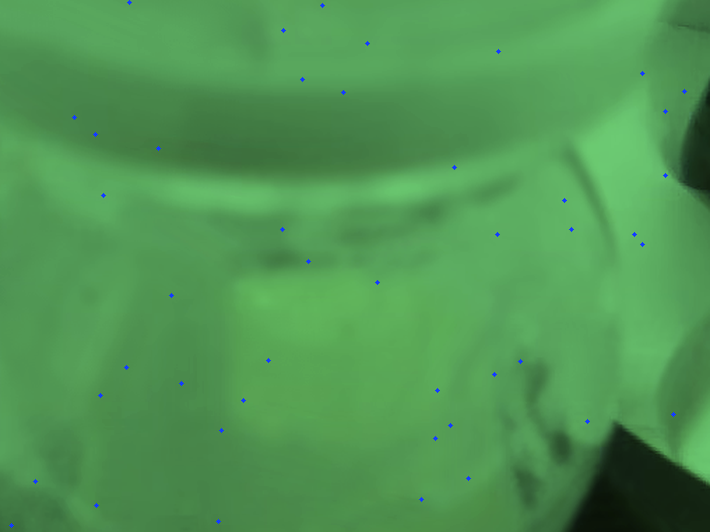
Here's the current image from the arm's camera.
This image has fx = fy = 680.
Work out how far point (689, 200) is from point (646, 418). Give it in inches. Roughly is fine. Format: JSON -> {"answer_in": 4}
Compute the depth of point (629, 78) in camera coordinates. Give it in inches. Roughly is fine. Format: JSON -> {"answer_in": 11}
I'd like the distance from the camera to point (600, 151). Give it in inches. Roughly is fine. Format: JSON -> {"answer_in": 9}
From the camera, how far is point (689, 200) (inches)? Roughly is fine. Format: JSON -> {"answer_in": 9}
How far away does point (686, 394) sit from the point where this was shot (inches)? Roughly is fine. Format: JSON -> {"answer_in": 5}
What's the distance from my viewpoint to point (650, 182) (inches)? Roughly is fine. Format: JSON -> {"answer_in": 9}
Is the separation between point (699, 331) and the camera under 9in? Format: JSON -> {"answer": true}
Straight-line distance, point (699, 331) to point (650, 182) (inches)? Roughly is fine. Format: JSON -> {"answer_in": 5}
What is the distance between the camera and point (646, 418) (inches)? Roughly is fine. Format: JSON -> {"answer_in": 7}
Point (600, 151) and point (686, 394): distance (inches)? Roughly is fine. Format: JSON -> {"answer_in": 5}
